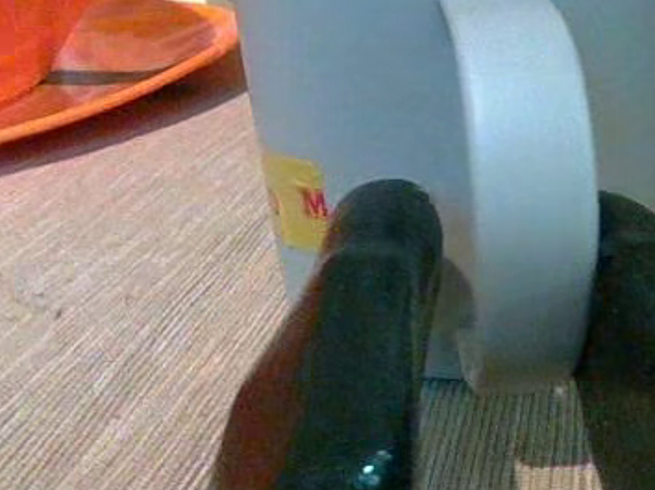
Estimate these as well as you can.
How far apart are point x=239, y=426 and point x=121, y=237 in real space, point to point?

About 0.129 metres.

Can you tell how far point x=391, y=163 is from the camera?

About 0.121 metres.

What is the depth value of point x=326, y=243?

About 0.094 metres.

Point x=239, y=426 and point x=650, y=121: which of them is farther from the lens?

Point x=650, y=121.

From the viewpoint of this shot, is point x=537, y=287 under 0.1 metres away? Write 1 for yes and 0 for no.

1

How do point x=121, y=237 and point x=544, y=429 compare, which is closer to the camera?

Point x=544, y=429.

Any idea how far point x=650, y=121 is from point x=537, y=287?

About 0.071 metres.

